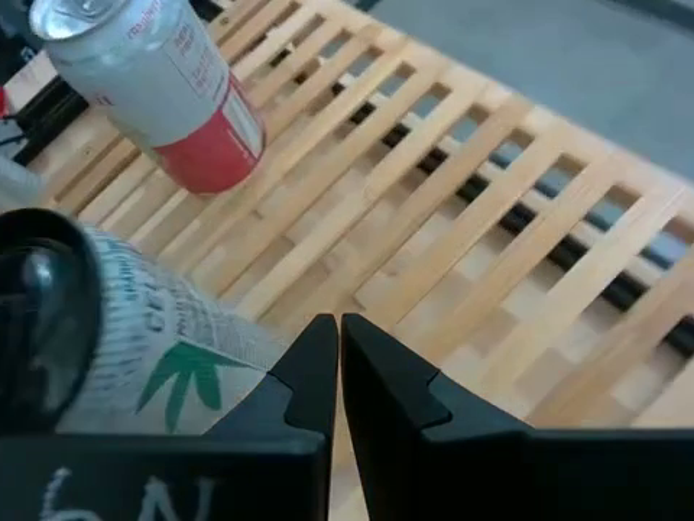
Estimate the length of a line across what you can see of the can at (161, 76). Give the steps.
Real size ≈ 5.7 cm
Edge pixels: (106, 111), (213, 44)
Apparent size = sqrt((213 - 106)^2 + (111 - 44)^2) = 126 px
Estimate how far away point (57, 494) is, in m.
0.037
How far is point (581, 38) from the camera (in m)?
1.373
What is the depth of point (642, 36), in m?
1.316
